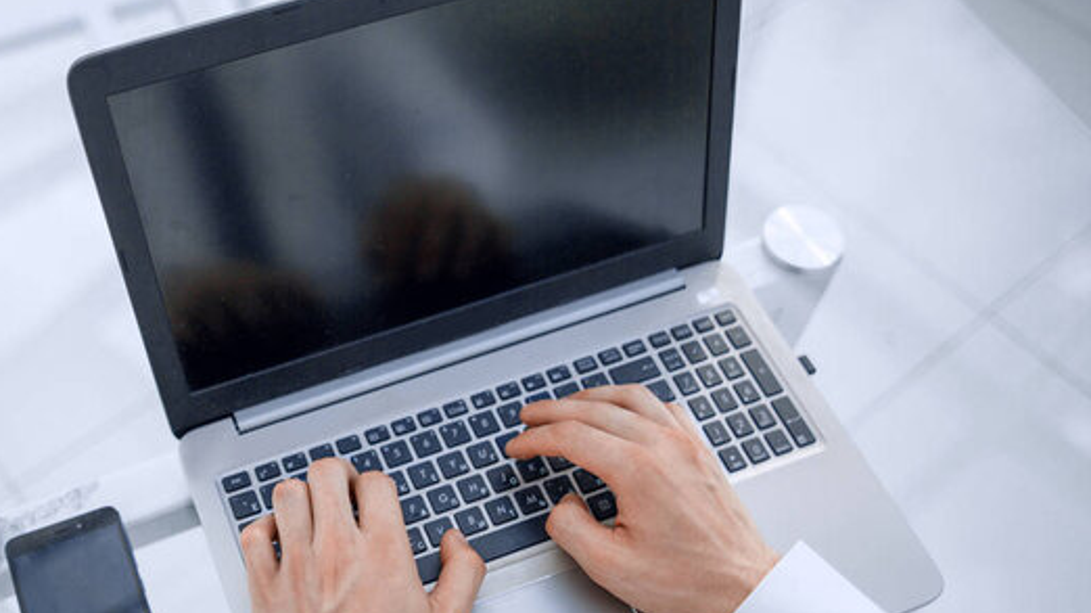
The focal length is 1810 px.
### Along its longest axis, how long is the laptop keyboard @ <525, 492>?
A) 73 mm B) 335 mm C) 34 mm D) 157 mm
B) 335 mm

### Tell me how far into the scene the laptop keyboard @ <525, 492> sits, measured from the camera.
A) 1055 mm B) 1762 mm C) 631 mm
A) 1055 mm

